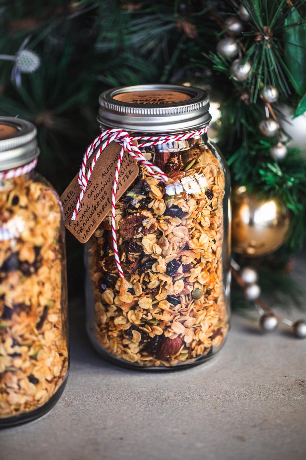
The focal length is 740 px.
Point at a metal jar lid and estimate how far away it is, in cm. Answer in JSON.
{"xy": [154, 108], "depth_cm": 46.7}
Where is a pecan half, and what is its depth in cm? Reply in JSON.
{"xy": [137, 225], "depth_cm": 47.8}
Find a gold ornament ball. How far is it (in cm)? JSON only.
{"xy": [257, 223], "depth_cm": 57.8}
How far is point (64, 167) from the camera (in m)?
0.63
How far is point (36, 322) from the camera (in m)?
0.45
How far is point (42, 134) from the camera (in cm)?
61.5
